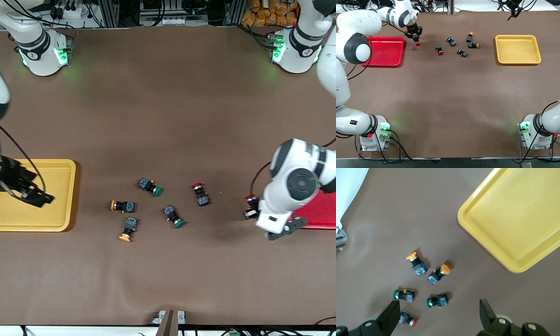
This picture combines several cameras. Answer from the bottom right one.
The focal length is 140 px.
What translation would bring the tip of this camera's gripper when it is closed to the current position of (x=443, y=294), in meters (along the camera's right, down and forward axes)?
(-0.010, 0.097, 0.347)

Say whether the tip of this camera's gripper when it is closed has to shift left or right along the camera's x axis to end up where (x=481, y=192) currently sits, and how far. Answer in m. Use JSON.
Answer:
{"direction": "right", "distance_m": 0.095}

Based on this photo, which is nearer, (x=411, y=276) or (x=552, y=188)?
(x=552, y=188)

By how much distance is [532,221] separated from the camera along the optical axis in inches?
14.59

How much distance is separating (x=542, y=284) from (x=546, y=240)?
0.473 feet

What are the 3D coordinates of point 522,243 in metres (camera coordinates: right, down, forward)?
(0.217, -0.026, 0.396)

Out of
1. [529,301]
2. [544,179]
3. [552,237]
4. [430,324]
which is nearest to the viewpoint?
[544,179]

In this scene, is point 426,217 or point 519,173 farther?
point 426,217

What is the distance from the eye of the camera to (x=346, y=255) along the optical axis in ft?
1.738

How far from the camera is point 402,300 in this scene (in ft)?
1.832

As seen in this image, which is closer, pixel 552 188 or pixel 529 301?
pixel 552 188

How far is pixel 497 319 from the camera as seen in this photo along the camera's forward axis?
10.9 cm

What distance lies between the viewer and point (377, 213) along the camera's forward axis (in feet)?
1.469

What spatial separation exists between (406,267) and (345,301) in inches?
15.25

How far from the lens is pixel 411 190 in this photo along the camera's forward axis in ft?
1.322

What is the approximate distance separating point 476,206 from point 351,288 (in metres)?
0.622

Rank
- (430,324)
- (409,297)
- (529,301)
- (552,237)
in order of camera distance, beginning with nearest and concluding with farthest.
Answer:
(552,237), (529,301), (409,297), (430,324)

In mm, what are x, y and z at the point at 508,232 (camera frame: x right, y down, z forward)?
(172, -59, 392)

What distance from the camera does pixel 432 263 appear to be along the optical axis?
0.475m

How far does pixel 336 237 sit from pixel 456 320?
1.778 ft

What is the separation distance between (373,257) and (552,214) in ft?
1.957

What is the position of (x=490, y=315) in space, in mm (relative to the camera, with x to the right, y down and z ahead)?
(35, 53, 114)

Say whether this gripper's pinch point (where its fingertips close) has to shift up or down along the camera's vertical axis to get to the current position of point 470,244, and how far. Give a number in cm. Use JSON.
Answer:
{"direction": "up", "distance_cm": 8.6}

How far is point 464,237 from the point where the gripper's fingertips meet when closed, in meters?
0.286

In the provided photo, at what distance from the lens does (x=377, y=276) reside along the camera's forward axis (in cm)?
54.1

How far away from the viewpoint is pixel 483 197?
0.374 meters

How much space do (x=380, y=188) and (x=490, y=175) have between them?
32.8 centimetres
